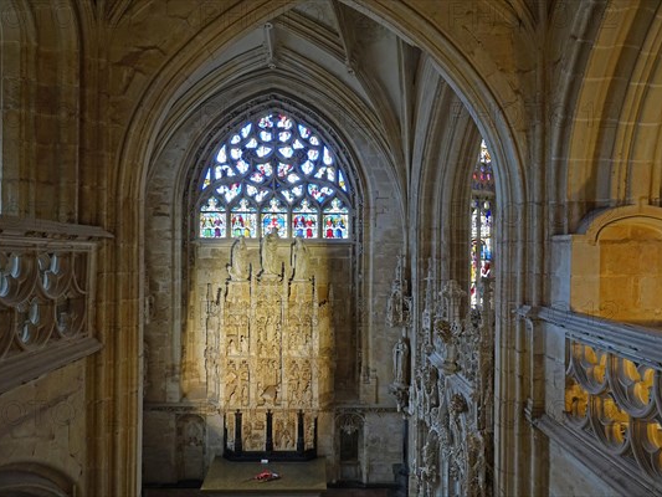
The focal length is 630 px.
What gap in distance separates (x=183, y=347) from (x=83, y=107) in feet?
23.9

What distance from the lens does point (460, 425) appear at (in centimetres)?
755

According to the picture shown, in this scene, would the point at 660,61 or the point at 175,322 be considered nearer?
the point at 660,61

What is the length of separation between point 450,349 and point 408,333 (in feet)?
9.17

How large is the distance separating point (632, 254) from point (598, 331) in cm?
129

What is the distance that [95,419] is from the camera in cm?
508

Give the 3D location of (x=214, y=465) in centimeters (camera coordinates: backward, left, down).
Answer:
(-1129, 211, 391)

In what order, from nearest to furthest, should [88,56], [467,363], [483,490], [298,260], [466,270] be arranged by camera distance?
1. [88,56]
2. [483,490]
3. [467,363]
4. [466,270]
5. [298,260]

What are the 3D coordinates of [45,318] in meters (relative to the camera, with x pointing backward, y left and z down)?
(-4.08, 1.87, 0.46)

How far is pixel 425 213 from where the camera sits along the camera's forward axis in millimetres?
9554

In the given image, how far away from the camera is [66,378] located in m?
4.48

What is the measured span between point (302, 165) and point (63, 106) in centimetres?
736

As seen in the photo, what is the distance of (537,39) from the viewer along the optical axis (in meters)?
5.43

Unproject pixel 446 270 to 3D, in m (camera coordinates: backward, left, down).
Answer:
(-9.25, -1.70, 0.32)

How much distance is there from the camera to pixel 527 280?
544cm

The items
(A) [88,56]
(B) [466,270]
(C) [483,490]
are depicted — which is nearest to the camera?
(A) [88,56]

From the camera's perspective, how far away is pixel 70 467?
4593 mm

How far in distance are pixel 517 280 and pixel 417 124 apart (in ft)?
14.7

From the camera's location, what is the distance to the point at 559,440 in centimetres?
471

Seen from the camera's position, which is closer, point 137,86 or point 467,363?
point 137,86

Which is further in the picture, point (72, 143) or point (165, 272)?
point (165, 272)

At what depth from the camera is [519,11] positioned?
5455 mm

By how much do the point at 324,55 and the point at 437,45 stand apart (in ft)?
15.9
